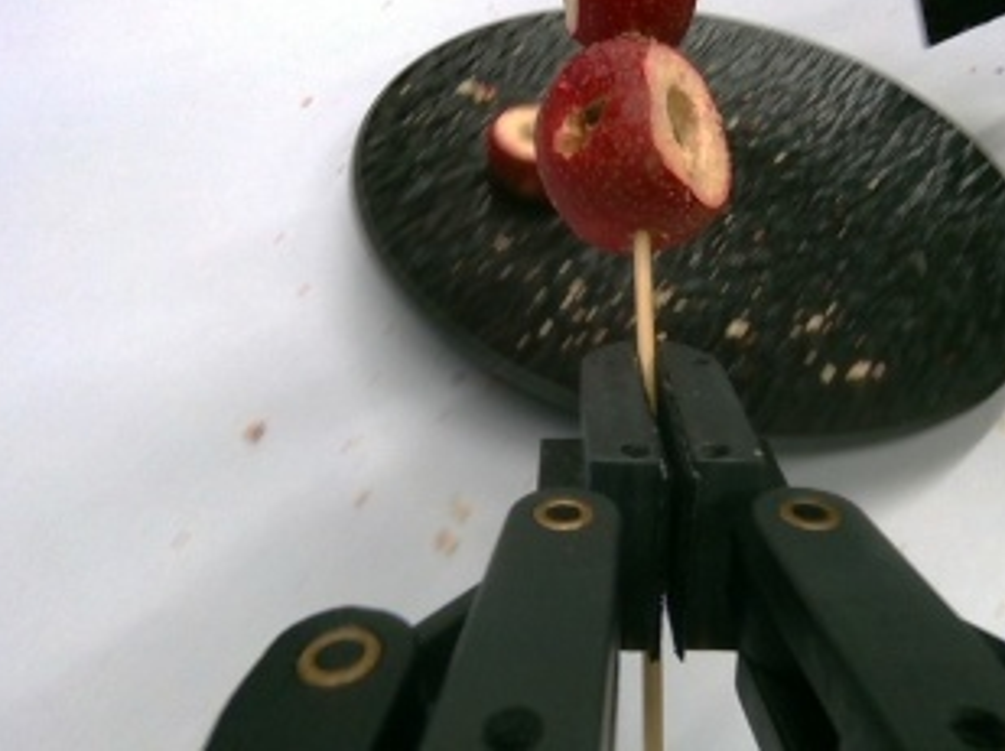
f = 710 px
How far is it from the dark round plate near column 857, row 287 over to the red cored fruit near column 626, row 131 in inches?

around 5.7in

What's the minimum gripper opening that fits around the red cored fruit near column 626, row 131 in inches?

around 0.9in

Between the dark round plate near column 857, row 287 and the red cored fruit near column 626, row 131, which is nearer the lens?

the red cored fruit

